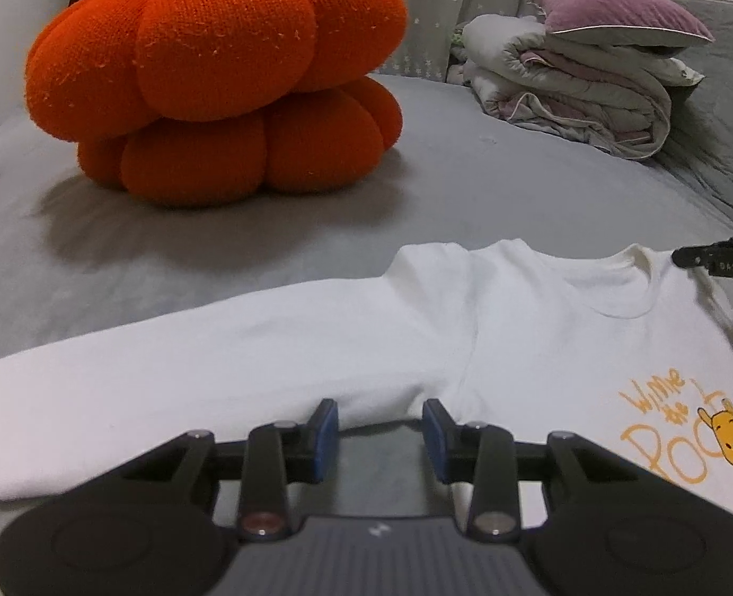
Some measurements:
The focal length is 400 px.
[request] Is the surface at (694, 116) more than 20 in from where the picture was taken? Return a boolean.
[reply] True
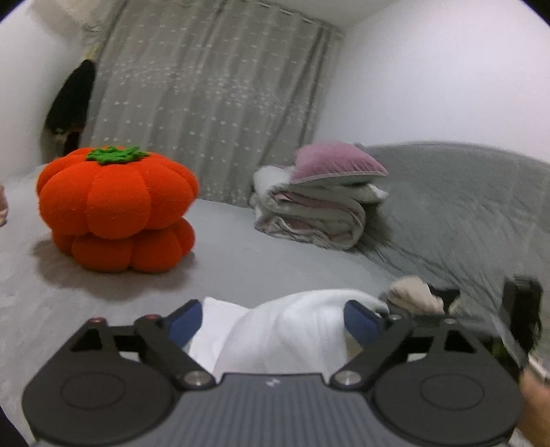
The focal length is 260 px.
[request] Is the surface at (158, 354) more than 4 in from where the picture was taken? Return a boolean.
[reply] False
